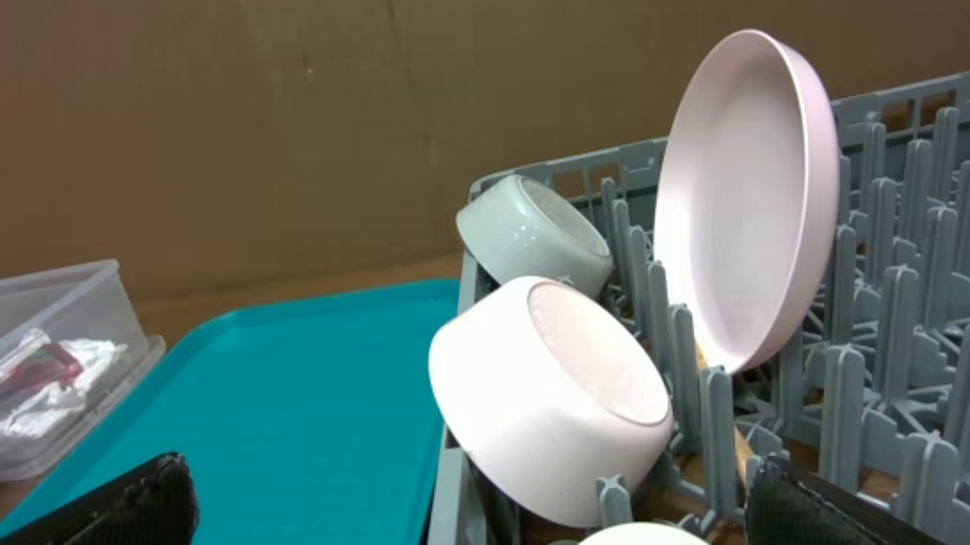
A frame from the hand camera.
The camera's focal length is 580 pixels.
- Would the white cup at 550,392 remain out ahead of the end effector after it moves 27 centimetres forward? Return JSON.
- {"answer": false}
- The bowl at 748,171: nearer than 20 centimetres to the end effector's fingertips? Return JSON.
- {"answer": false}
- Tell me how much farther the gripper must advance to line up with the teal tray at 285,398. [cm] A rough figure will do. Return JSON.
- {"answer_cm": 31}
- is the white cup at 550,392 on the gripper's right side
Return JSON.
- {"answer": true}
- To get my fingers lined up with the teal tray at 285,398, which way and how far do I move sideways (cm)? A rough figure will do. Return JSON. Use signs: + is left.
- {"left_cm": 15}
